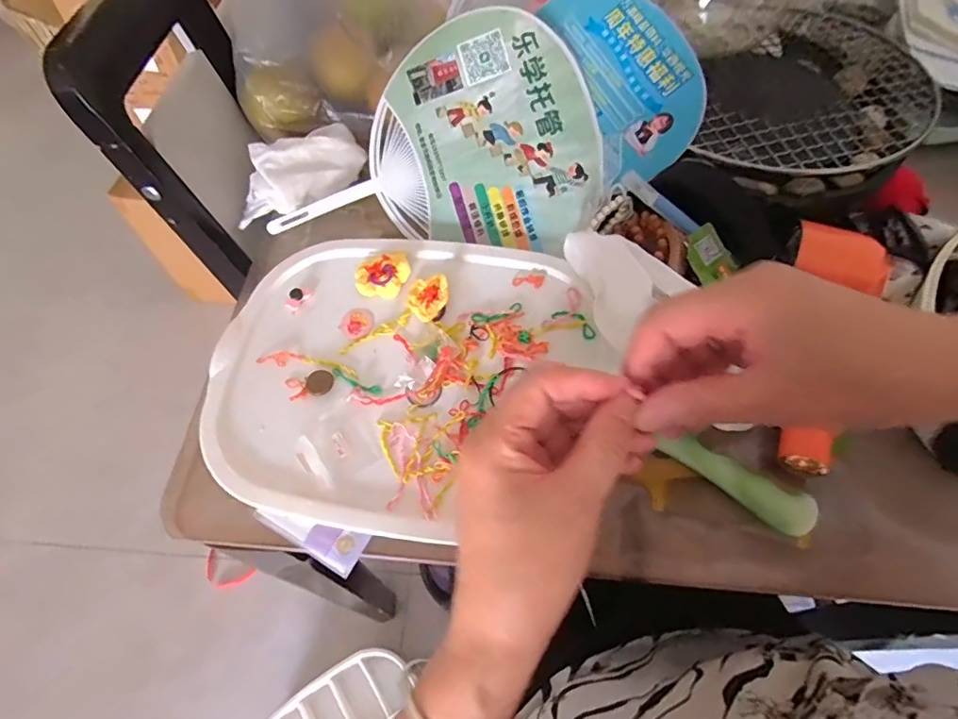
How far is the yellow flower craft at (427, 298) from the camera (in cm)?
43.1
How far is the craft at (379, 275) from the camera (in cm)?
44.6
